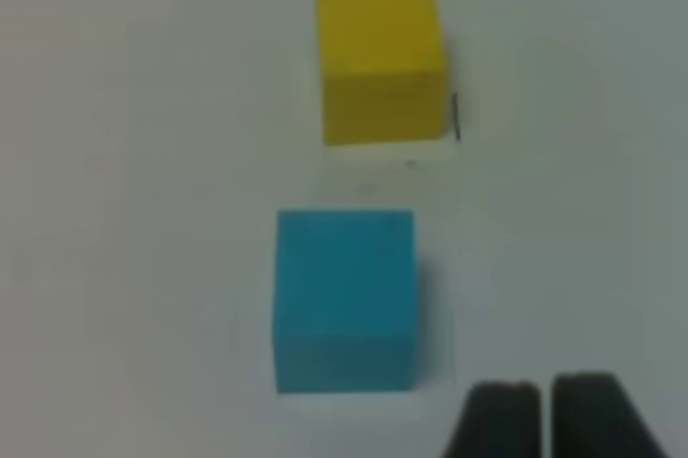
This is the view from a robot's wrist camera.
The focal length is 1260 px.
Would moving the gripper ahead by 0.4 meters leave its fingertips short of the blue block at (344, 298)? (Y/N)
N
How should the gripper move sideways to line up with the blue block at (344, 298): to the left or to the right?
left
If the goal is clearance from the yellow block at (379, 55), is the correct sideways move for the gripper right or left?
right
On screen, must the yellow block at (379, 55) move down or up to reach the blue block at (344, 298)?
down
